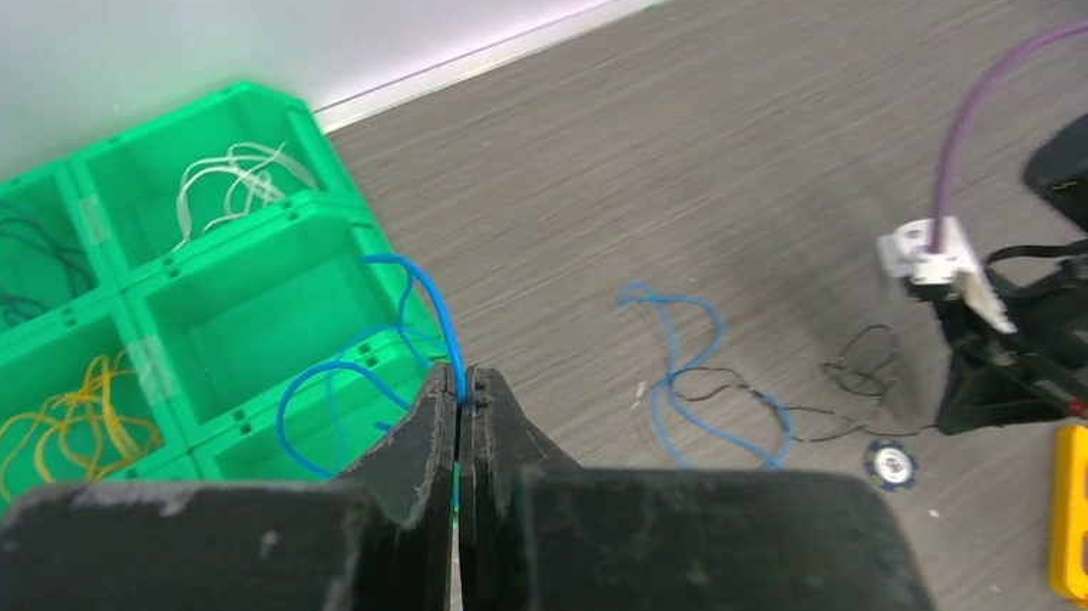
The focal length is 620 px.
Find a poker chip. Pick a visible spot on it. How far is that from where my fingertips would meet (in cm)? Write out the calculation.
Where the fingertips would meet: at (466, 377), depth ≈ 14.9 cm
Poker chip: at (892, 465), depth ≈ 48.0 cm
Ahead = object depth − fingertip depth = 48.0 − 14.9 = 33.1 cm
Right of the fingertips ≈ 32.6 cm
Down from the fingertips ≈ 11.0 cm
Distance = √(ahead² + right² + down²) = √(33.1² + 32.6² + 11.0²) = 47.7 cm
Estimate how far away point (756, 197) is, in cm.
55.8
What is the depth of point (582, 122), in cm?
57.5
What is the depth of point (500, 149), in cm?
56.0
